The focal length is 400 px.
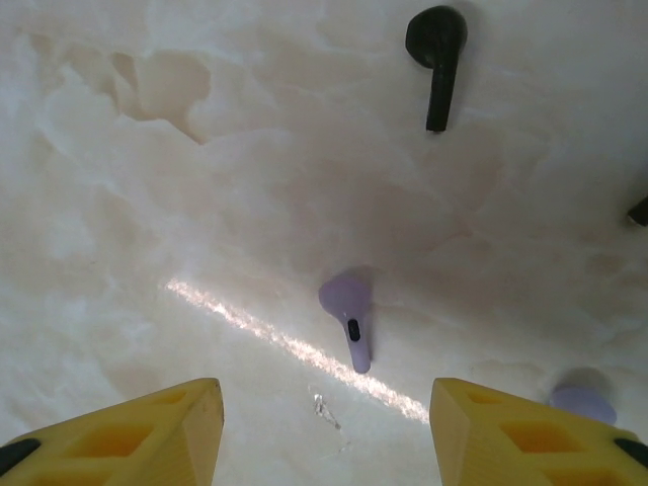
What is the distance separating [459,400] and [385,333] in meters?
0.056

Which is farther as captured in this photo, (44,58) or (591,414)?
(44,58)

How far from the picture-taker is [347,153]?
0.414 ft

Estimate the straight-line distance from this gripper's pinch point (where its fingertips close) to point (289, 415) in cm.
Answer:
6.1

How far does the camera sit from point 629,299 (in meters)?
0.114

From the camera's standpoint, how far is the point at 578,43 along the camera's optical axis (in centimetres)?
10.7

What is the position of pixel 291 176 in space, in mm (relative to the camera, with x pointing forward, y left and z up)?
(132, 11, 23)

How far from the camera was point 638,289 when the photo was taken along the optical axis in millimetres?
113

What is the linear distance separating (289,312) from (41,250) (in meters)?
0.108

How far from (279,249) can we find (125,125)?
0.240 ft

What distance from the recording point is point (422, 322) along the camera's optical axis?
129mm

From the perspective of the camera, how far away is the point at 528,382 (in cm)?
12.4

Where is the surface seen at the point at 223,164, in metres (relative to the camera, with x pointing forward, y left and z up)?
(0.137, 0.035, 0.028)

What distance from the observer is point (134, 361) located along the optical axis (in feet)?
0.522

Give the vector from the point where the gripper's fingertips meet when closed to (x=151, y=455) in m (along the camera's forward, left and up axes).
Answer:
(-0.033, 0.027, 0.003)

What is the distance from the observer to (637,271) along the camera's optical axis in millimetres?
112

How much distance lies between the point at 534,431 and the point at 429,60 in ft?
0.309

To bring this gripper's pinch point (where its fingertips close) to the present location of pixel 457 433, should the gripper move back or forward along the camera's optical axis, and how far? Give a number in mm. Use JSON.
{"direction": "back", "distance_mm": 17}

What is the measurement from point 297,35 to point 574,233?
0.103 m

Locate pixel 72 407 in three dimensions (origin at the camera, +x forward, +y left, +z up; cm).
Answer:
(17.1, 10.9, -6.9)

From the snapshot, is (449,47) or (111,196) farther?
(111,196)

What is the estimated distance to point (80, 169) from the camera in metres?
0.151

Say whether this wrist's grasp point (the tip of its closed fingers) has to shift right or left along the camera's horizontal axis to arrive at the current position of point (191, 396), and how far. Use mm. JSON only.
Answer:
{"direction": "left", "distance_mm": 27}

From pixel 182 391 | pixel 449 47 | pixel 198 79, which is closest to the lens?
pixel 182 391

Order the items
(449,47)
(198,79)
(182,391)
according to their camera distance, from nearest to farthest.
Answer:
1. (182,391)
2. (449,47)
3. (198,79)

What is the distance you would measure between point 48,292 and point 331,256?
0.123 metres
